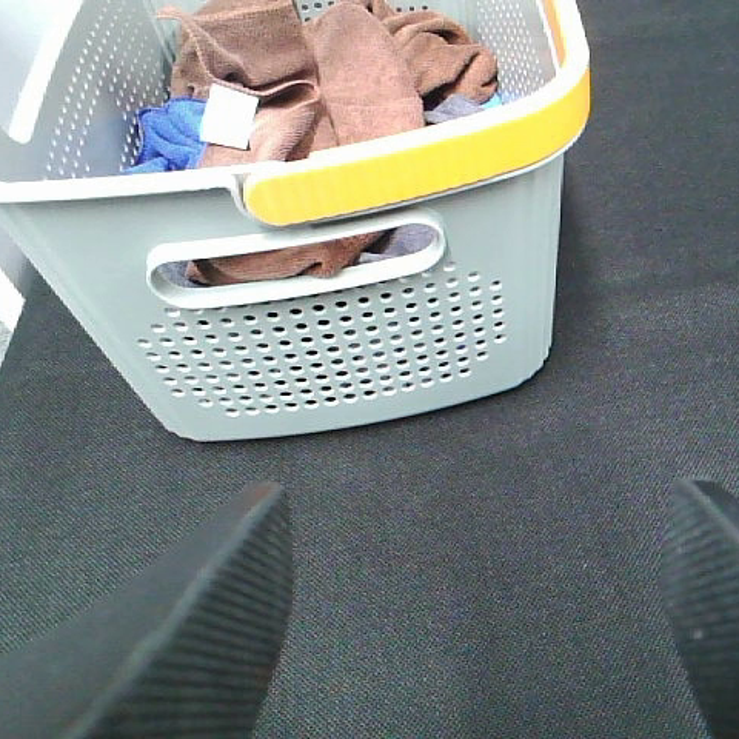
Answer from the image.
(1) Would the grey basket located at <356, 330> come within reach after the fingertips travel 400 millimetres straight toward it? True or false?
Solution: true
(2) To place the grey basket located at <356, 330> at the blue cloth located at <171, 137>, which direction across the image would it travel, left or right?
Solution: left
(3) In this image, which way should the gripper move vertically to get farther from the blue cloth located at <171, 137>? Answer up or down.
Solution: down
